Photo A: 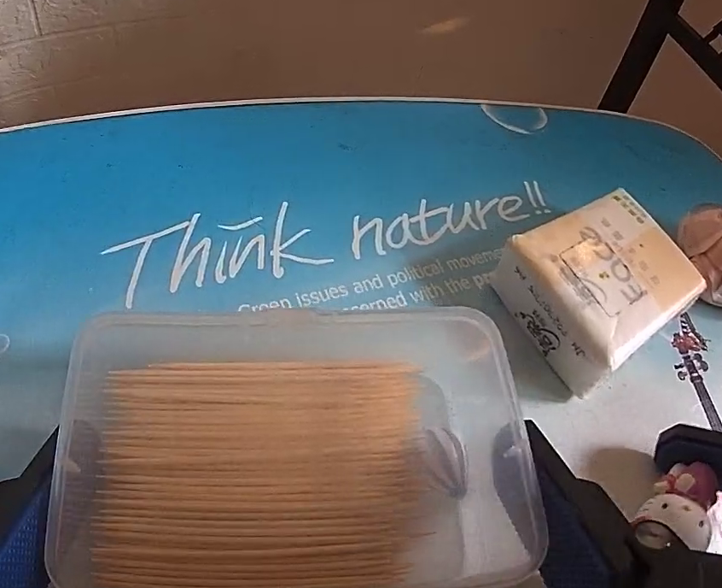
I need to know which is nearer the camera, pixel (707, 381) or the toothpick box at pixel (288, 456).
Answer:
The toothpick box at pixel (288, 456).
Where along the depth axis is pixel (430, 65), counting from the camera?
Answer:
About 26.2 in.
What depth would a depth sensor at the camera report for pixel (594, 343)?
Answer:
About 5.1 in.
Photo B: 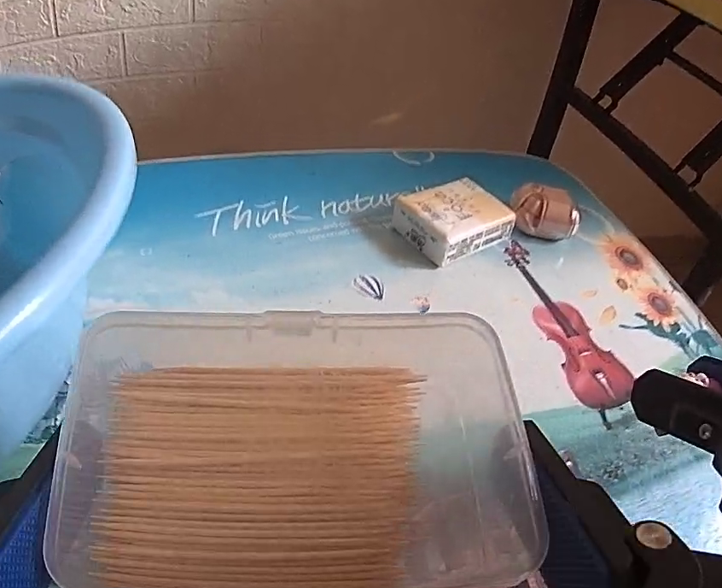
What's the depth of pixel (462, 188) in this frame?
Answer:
About 12.8 in.
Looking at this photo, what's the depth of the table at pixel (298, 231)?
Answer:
About 12.0 in.
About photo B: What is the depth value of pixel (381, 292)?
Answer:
About 10.9 in.
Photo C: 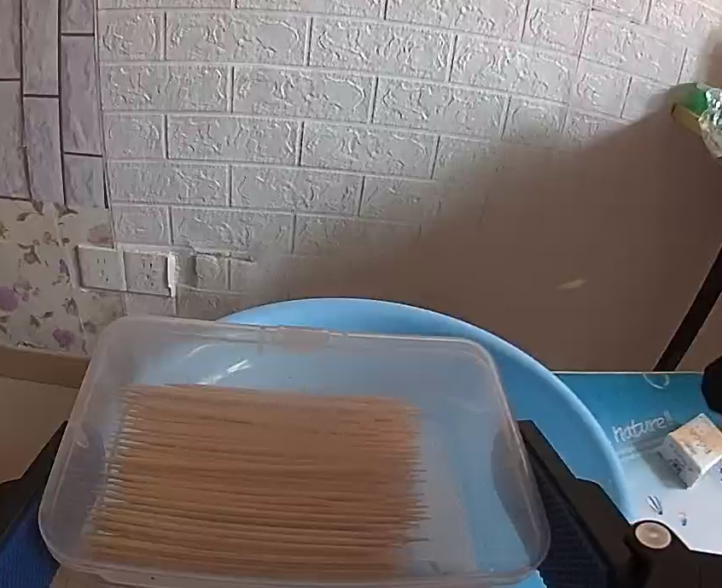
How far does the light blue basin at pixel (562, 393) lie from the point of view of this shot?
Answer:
About 11.0 in.
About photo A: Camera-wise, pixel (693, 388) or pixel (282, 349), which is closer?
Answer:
Pixel (282, 349).
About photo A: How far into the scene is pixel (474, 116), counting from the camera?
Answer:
About 8.4 in.
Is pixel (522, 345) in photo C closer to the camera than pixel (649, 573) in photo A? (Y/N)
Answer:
N.
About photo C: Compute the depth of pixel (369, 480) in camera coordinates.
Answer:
About 4.1 in.
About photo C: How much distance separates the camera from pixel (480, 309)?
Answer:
About 36.7 in.
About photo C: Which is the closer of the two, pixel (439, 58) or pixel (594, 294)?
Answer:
Pixel (439, 58).
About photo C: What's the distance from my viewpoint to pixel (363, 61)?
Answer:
About 26.2 in.
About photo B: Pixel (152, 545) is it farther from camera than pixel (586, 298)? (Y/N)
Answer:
N.
